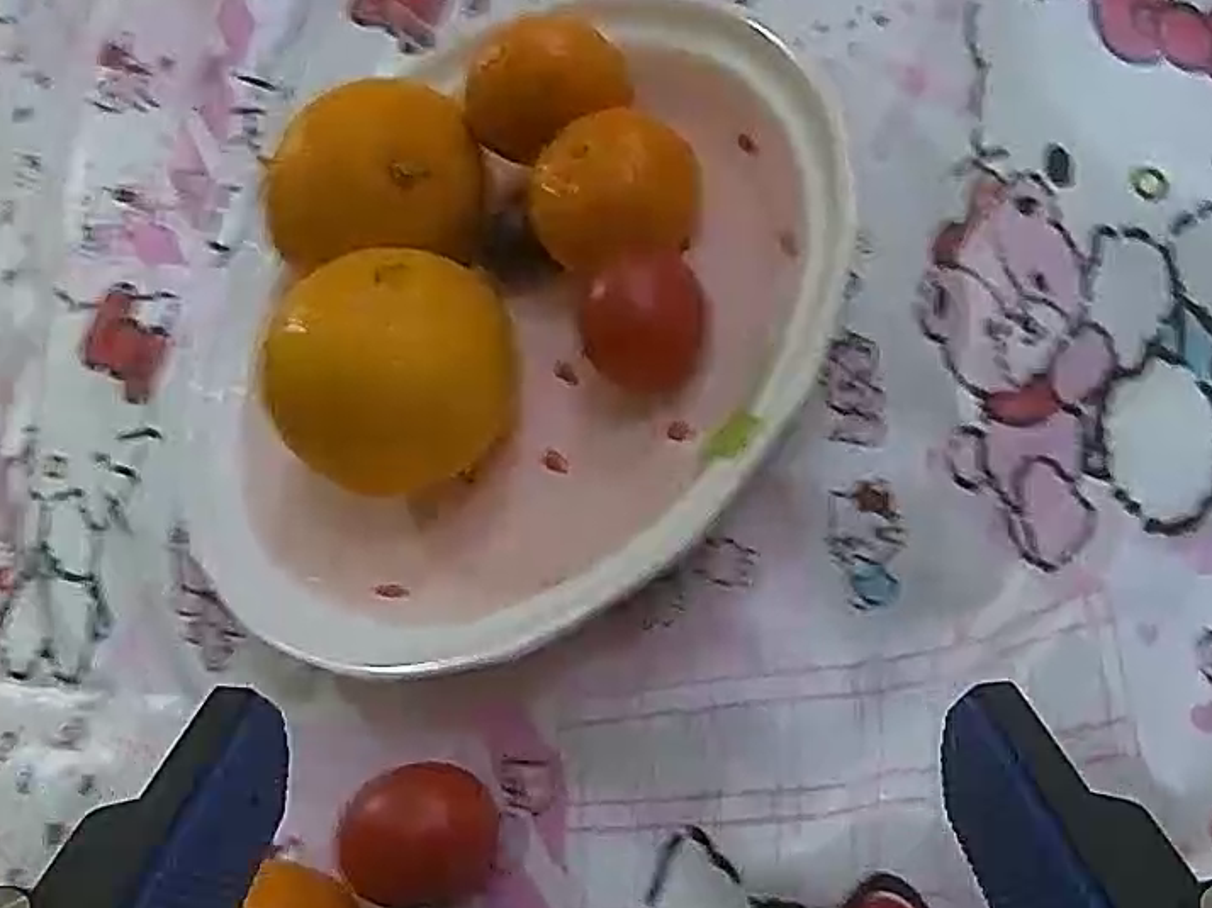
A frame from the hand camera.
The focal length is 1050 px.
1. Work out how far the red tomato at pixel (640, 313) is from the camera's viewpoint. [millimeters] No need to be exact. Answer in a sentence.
The scene depth at the red tomato at pixel (640, 313) is 228 mm.
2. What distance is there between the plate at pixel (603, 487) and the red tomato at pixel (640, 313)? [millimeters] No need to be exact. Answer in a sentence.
The red tomato at pixel (640, 313) lies at a distance from the plate at pixel (603, 487) of about 41 mm.
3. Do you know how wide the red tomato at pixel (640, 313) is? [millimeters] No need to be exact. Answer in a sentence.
Edge to edge, the red tomato at pixel (640, 313) spans 29 mm.
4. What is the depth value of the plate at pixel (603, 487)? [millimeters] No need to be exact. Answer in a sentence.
The range from the camera to the plate at pixel (603, 487) is 238 mm.
